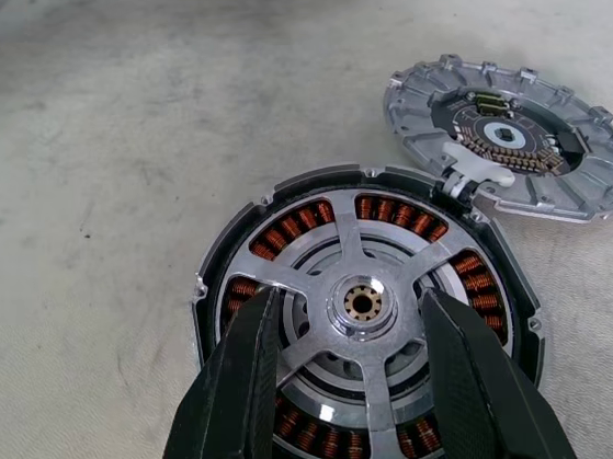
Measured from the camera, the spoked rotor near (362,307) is 10.5 centimeters away.
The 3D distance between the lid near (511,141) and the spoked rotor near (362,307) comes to 9.3 centimeters.
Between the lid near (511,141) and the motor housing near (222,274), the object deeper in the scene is the lid.
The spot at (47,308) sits 14.5 centimeters from the camera.
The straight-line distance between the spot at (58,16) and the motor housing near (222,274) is 20.8 centimeters.
